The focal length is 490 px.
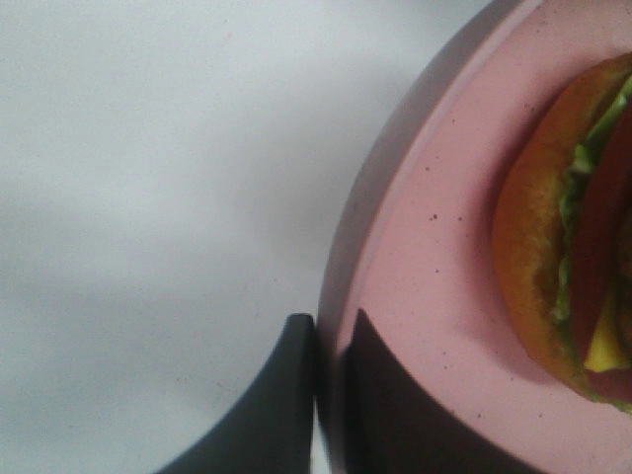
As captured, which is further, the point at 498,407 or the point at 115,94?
the point at 115,94

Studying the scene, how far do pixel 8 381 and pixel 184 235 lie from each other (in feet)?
0.297

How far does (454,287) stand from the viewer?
0.141m

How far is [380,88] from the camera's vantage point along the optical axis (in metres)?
0.250

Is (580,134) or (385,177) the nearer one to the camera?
(385,177)

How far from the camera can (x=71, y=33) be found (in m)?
0.177

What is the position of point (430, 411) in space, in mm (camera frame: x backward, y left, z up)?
(-76, -17, -29)

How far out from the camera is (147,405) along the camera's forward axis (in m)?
0.240

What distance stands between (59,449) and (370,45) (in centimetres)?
23.5

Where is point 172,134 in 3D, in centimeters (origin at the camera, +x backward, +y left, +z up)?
(-20.5, 6.0, 3.5)

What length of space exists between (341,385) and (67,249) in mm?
147

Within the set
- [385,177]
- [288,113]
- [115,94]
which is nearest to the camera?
[385,177]

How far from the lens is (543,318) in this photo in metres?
0.137

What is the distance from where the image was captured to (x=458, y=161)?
0.130 meters

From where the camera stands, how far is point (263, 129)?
8.85 inches

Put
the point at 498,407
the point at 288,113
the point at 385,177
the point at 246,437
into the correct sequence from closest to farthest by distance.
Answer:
the point at 246,437
the point at 385,177
the point at 498,407
the point at 288,113

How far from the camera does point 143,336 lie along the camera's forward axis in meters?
0.227

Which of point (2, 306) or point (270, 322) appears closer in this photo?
point (2, 306)

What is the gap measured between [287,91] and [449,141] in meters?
0.116

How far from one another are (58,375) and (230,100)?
0.456ft

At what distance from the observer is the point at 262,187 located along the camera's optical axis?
234 mm

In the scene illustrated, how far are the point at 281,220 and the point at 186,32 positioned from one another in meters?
0.096

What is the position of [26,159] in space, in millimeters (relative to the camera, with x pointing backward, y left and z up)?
(-182, 106, 22)
